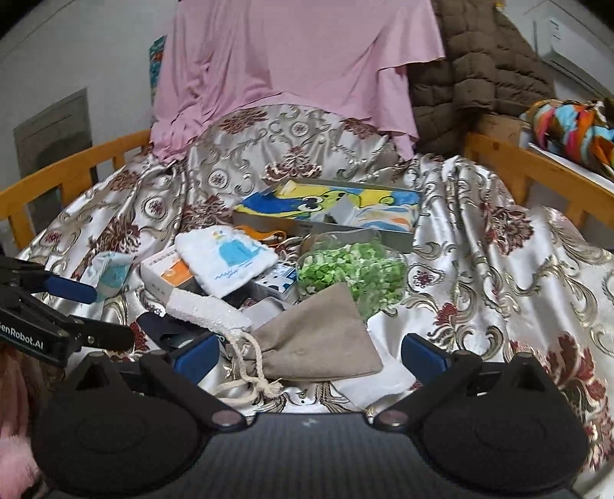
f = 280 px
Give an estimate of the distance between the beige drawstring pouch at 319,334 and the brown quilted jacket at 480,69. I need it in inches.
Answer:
roughly 31.5 inches
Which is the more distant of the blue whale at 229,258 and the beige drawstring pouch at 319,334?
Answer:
the blue whale
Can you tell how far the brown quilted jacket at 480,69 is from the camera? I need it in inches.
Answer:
roughly 20.9 inches
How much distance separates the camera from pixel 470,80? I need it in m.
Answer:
roughly 0.562 meters
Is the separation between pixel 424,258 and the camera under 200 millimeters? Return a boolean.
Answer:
false
